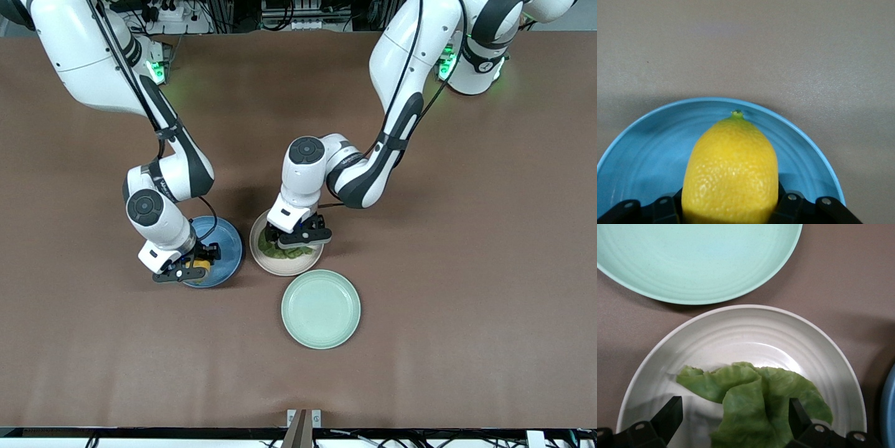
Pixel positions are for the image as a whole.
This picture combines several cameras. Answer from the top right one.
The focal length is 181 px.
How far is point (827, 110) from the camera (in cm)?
15.1
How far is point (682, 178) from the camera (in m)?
0.15
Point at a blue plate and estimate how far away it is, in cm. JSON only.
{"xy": [648, 149], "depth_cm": 14.4}
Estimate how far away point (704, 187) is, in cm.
9.4
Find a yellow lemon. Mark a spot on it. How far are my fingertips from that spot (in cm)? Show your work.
Where the fingertips would meet: at (735, 178), depth ≈ 16.4 cm
Yellow lemon: at (730, 168), depth ≈ 9.6 cm
Forward = object depth − fingertip depth = 9.6 − 16.4 = -6.8 cm
Right of the fingertips ≈ 0.2 cm
Down from the fingertips ≈ -3.0 cm
Distance = √(forward² + right² + down²) = √((-6.8)² + 0.2² + (-3.0)²) = 7.4 cm
